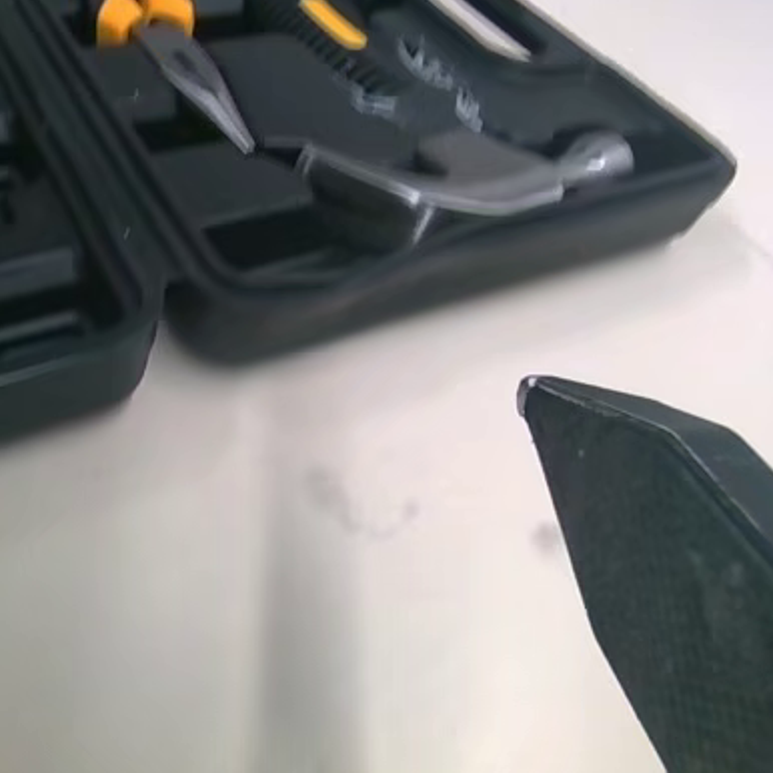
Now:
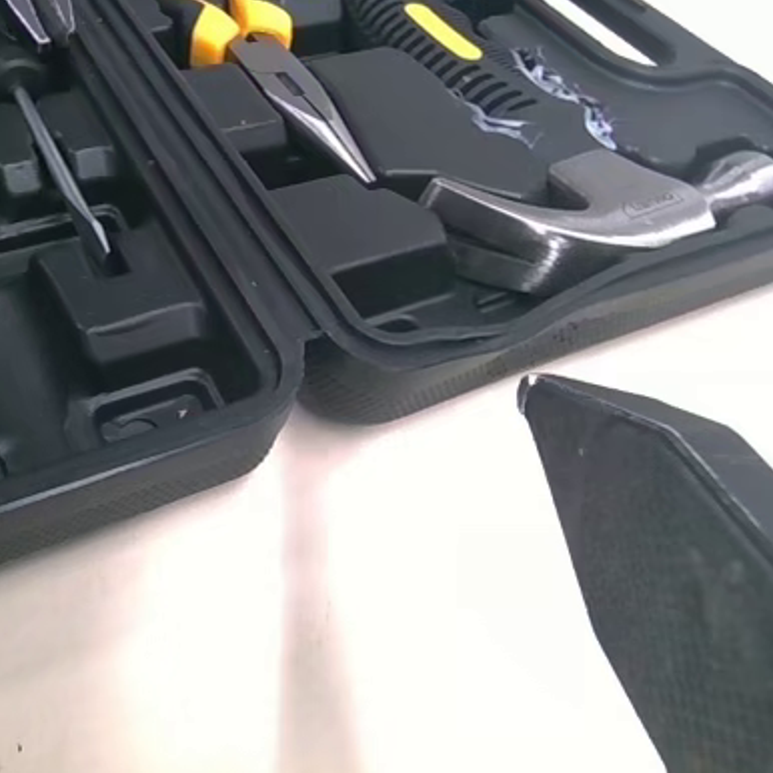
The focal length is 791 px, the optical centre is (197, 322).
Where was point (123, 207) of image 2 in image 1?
[17, 166]
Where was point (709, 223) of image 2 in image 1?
[559, 194]
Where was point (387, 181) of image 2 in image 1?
[265, 150]
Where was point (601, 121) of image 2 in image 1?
[471, 103]
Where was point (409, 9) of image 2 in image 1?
[304, 0]
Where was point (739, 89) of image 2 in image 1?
[600, 82]
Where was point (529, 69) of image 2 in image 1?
[412, 57]
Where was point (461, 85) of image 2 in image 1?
[346, 68]
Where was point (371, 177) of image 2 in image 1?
[251, 146]
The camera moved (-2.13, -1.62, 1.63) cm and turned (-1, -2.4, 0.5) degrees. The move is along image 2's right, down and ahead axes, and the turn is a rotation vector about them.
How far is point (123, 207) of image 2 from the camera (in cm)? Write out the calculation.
In image 1: (17, 166)
Lens distortion: small
Corrected for the turn = (17, 166) rotated by (1, 2.4, -0.5) degrees = (50, 154)
Disparity in x = 50 − 123 = -73 px
Pixels from centre = 50 − 197 = -147 px
Depth = (focal length × move right − pixels from centre × move ahead) / disparity = (791 × (-2.13) − (-147) × 1.63) / (-73) = (-1684.83 − (-239.61)) / (-73) = -1445.22 / (-73) = 19.8 cm
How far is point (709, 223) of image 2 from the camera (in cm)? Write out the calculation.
In image 1: (559, 194)
Lens distortion: too large to triangulate
Depth ≈ 20.1 cm
